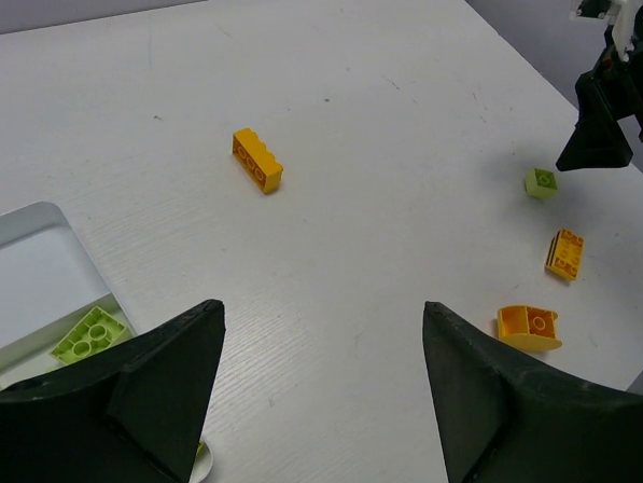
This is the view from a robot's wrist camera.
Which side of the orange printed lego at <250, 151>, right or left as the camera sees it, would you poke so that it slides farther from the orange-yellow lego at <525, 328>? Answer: Right.
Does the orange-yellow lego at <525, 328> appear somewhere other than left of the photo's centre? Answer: Yes.
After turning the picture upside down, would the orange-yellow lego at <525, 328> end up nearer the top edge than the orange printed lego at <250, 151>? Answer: Yes.
